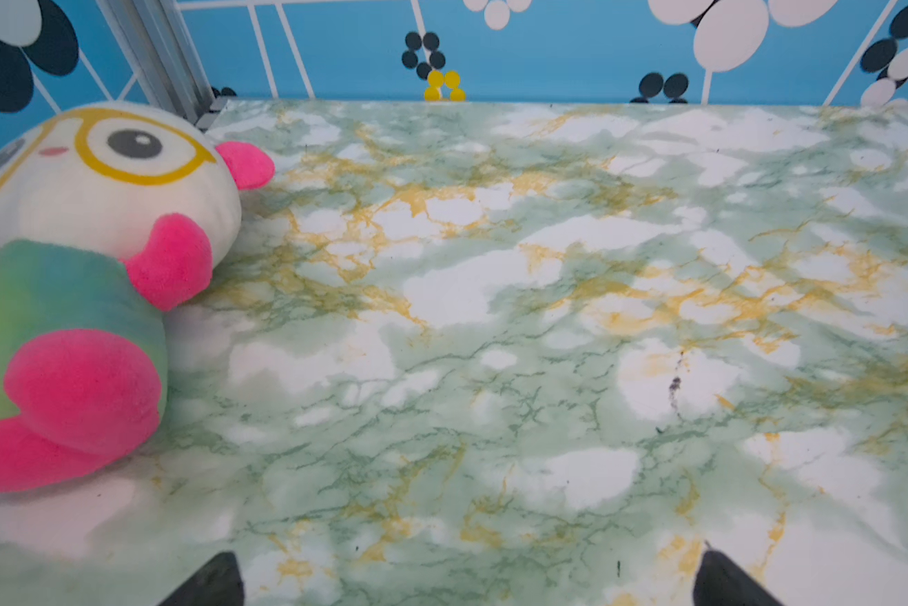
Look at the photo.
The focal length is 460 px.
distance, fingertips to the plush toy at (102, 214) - 211 millimeters
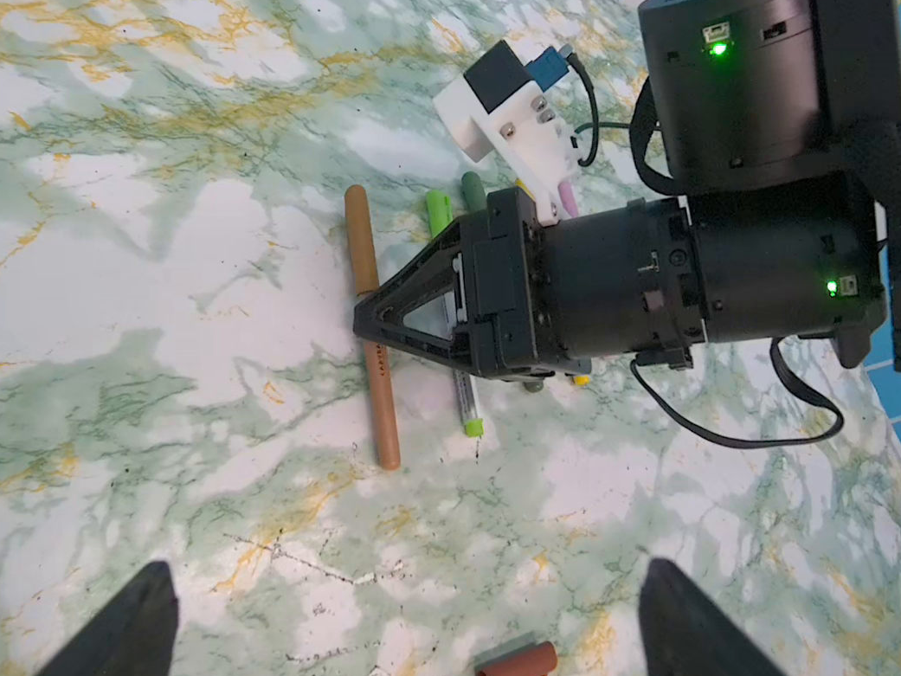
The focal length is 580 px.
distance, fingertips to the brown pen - 225 millimeters
